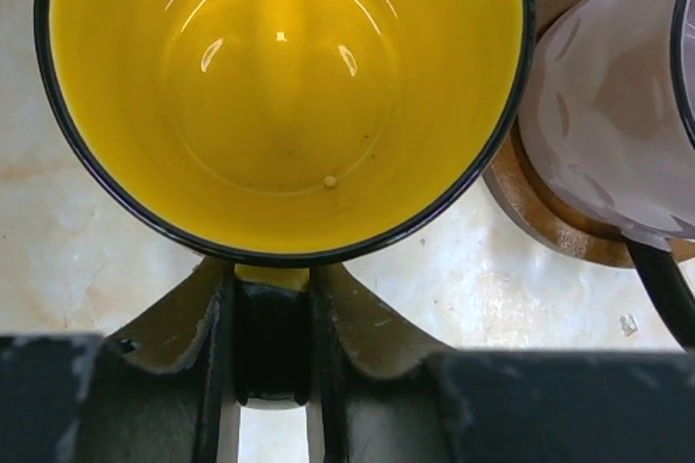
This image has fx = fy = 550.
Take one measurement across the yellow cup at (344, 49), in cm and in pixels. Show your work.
True size ≈ 8.4 cm
Edge pixels: (38, 49), (529, 49)
Size in the image = 529 - 38 = 491 px
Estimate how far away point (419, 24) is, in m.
0.130
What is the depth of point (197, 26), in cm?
14.9
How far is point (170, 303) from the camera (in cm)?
9.4
